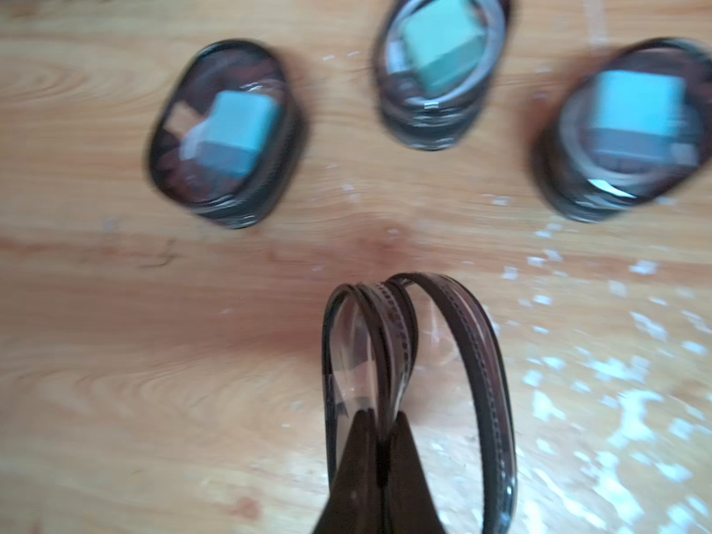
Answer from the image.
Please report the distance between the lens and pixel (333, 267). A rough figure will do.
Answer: 196mm
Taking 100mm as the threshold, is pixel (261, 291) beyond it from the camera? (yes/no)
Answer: Yes
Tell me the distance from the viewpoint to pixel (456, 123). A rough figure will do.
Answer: 172mm
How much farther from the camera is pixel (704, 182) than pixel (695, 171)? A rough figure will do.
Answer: 27mm
